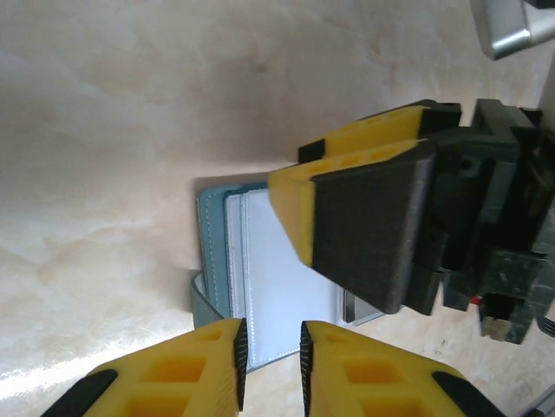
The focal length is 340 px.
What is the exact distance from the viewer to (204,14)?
153 mm

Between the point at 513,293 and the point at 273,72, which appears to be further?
the point at 273,72

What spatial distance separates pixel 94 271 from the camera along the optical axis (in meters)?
0.142

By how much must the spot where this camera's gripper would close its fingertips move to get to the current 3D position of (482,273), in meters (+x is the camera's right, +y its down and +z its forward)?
(0.061, -0.016, 0.005)

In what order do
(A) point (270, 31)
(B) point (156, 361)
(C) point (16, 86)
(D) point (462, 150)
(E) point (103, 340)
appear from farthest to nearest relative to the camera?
(A) point (270, 31)
(E) point (103, 340)
(C) point (16, 86)
(D) point (462, 150)
(B) point (156, 361)

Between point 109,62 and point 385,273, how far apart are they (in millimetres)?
132

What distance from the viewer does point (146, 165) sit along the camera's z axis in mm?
148

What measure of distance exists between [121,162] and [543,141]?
0.496 ft

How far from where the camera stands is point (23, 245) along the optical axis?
0.127 meters

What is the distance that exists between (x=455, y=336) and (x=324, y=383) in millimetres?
311

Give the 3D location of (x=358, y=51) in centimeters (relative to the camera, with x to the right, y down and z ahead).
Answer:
(5.3, -9.7, 20.6)

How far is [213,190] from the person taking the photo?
6.36 inches

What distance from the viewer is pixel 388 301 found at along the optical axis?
119 millimetres

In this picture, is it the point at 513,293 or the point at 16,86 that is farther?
the point at 16,86

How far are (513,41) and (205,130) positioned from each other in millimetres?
120

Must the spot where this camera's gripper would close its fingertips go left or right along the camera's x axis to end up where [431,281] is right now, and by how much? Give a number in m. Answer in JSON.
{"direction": "right", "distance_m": 0.053}

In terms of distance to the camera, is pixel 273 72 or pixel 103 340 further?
pixel 273 72

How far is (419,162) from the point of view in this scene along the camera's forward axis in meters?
0.096

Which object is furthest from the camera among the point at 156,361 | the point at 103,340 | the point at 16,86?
the point at 103,340

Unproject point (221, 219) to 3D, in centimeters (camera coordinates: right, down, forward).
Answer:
(-2.4, 0.4, 16.2)

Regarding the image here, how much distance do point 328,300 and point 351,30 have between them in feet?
0.527

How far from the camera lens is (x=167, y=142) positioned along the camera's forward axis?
0.152 metres

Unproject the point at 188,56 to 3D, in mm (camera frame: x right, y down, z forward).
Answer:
(-37, -69, 152)

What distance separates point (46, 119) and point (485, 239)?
157 mm

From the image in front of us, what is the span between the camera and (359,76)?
0.209 metres

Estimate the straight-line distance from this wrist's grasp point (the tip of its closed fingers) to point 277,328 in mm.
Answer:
99

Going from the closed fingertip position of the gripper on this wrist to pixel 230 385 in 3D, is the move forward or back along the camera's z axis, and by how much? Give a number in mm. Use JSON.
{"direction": "back", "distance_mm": 25}
